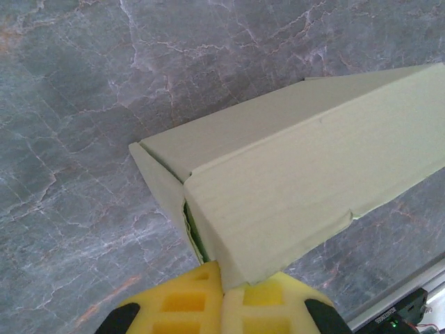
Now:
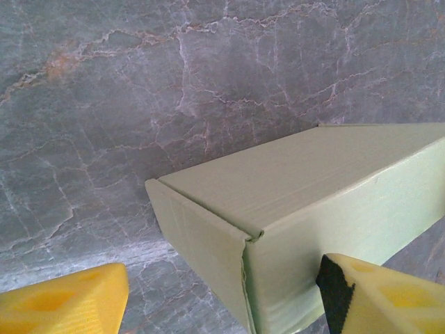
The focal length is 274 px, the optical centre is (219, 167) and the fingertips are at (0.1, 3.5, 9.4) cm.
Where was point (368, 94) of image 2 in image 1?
[353, 16]
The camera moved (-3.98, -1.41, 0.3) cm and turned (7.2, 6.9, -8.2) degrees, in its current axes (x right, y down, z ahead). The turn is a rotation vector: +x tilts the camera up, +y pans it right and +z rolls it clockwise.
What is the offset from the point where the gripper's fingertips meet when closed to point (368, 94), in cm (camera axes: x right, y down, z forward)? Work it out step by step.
Match in image 1: (353, 16)
Lens distortion: small
Corrected for the turn = (353, 16) rotated by (-7.2, -6.9, 8.2) degrees = (324, 80)
Shift in x = 324 − 368 = -44 px
Pixels from centre = 324 − 219 = 105 px
Depth = (focal length × move right − pixels from centre × move ahead) ÷ shift = (274 × (-3.98) − 105 × 0.3) ÷ (-44) = (-1090.52 − 31.5) ÷ (-44) = -1122.02 ÷ (-44) = 25.5 cm
Right of the camera ≈ 14.0 cm
Down from the camera ≈ -6.9 cm
Offset = (right, down, depth) − fingertips = (14.0, -6.9, 25.5) − (0.1, 3.5, 9.4) = (13.9, -10.4, 16.1) cm
Is that point where the fingertips would close? no
